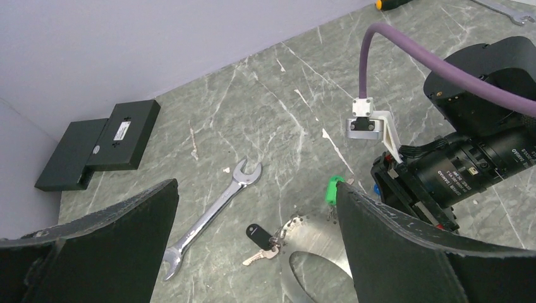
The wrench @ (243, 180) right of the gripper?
no
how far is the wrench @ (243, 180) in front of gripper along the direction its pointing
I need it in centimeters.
16.5
